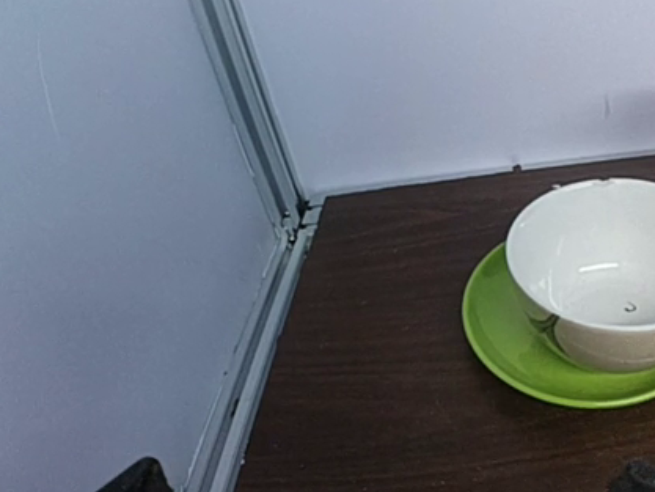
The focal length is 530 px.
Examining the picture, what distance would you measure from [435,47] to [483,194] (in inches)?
5.18

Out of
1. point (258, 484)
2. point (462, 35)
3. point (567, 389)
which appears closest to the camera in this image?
point (567, 389)

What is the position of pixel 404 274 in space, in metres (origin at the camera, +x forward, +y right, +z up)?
(0.369, 0.054, -0.020)

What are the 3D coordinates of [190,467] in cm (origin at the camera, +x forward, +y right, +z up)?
(32.0, -9.2, -14.5)

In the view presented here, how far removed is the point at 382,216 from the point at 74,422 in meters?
0.287

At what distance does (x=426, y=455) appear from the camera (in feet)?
0.815

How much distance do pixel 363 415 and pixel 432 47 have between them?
0.305 meters

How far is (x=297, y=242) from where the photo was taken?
45.6cm

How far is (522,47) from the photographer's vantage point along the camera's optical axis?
1.323ft

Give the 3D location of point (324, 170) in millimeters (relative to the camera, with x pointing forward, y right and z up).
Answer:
(515, -3, 74)

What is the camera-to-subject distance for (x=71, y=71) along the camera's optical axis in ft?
0.877

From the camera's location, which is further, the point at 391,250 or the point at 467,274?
the point at 391,250

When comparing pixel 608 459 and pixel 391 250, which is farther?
pixel 391 250

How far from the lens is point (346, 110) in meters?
0.473

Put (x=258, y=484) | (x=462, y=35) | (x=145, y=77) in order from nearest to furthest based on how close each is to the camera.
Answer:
(x=258, y=484), (x=145, y=77), (x=462, y=35)

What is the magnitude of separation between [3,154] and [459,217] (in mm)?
319

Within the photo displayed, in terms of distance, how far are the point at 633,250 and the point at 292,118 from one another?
32.7 centimetres

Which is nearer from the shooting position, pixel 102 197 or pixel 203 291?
pixel 102 197

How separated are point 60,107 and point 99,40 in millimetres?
61

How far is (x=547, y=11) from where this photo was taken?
38.0 cm

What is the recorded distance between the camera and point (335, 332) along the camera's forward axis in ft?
1.120

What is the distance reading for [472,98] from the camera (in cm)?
44.1

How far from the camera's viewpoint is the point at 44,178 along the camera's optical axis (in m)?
0.246
